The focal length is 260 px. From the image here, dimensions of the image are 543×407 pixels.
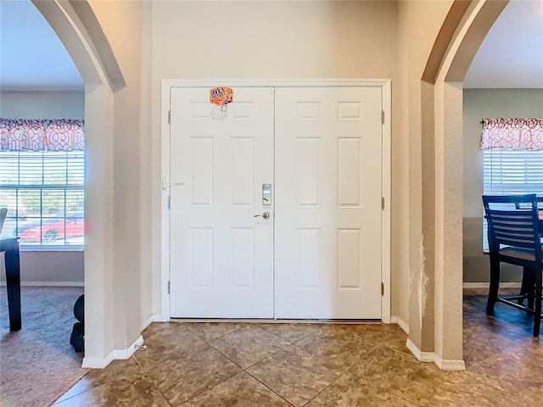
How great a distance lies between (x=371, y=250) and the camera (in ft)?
7.31

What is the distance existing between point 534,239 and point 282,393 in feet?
7.59

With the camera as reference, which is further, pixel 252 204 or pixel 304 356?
pixel 252 204

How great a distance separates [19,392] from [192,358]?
0.93 m

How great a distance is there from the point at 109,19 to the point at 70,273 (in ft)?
10.1

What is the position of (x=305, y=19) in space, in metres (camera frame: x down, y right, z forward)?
(-1.58, 0.29, 2.22)

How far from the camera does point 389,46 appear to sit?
2.21 metres

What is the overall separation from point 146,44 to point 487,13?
233 cm

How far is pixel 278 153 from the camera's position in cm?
224

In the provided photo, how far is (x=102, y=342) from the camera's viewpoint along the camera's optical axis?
1659 millimetres

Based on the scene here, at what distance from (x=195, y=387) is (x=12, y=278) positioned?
1950 millimetres

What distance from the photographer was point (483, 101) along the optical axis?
127 inches

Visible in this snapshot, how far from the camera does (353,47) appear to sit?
87.2 inches

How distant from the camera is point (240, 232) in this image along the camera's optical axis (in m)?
2.26

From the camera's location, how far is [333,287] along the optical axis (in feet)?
7.35

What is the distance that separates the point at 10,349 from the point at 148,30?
105 inches

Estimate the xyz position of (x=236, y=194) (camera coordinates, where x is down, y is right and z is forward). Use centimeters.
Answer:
(-8, -31, 226)

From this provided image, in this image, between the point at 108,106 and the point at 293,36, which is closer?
the point at 108,106

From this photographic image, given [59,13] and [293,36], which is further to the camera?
[293,36]

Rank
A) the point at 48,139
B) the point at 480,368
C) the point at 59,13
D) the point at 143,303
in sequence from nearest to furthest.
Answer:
the point at 59,13, the point at 480,368, the point at 143,303, the point at 48,139

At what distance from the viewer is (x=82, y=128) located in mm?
3256

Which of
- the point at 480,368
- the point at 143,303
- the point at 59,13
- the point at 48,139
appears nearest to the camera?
the point at 59,13

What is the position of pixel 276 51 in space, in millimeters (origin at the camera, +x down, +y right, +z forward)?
(-1313, 40, 2229)
